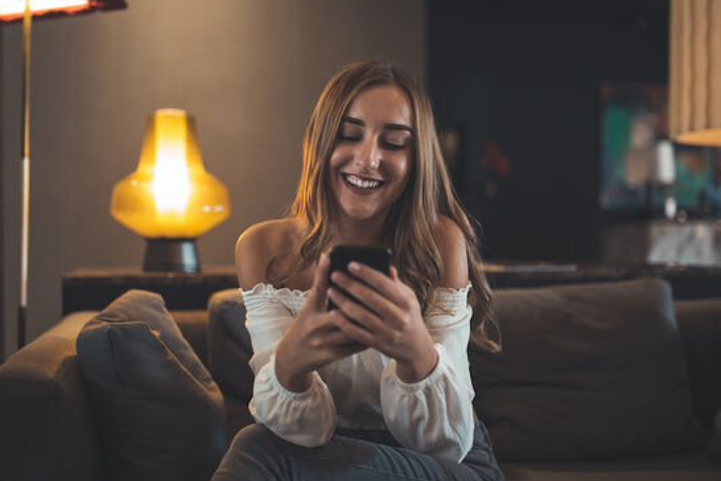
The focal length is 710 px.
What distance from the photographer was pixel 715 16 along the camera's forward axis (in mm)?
1980

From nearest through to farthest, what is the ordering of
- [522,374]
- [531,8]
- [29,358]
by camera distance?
1. [29,358]
2. [522,374]
3. [531,8]

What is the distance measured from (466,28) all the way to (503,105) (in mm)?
796

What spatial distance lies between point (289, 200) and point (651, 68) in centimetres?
527

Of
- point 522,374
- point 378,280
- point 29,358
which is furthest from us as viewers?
point 522,374

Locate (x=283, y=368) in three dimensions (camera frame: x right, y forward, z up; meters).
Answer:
(-0.12, 1.14, -0.21)

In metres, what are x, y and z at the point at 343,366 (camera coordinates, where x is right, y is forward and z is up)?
(-0.03, 1.38, -0.24)

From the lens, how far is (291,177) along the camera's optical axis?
9.84ft

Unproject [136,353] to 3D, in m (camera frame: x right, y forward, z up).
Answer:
(-0.42, 1.31, -0.21)

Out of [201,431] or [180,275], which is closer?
[201,431]

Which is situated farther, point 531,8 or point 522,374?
point 531,8

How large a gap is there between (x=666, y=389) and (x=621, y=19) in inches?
230

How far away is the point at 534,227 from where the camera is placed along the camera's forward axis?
6795 mm

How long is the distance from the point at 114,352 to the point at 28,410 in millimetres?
174

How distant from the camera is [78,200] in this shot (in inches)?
110

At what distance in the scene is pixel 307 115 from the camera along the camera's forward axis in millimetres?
3004

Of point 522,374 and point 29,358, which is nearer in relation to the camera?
point 29,358

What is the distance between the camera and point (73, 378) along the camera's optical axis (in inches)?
51.3

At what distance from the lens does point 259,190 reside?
2978 millimetres

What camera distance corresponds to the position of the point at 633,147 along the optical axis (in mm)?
6800

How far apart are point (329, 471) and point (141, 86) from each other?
214 centimetres

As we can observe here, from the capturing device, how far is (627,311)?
1.96 meters

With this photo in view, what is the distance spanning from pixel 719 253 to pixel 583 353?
12.1ft
